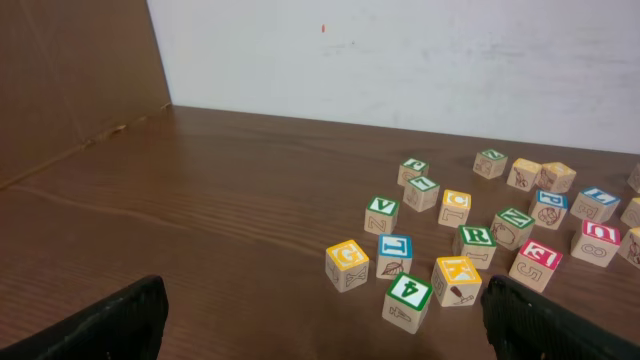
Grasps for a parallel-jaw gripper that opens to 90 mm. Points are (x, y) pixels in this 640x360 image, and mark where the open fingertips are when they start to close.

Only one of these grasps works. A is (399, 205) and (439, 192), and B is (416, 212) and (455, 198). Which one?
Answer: A

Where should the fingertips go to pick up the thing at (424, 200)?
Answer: [[402, 208], [441, 193]]

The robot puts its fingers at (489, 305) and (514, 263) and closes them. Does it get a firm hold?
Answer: No

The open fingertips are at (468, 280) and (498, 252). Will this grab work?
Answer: No

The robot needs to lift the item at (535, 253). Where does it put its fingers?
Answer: [[507, 255], [559, 289]]

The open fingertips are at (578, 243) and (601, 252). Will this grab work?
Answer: No

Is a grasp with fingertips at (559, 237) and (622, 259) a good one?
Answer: Yes

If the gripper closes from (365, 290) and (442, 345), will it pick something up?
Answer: Yes

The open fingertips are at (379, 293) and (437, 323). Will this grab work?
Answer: Yes

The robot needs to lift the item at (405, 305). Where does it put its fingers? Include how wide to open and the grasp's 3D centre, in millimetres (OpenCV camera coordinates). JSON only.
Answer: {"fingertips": [[377, 293], [437, 324]], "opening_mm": 53, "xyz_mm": [70, 107, 272]}

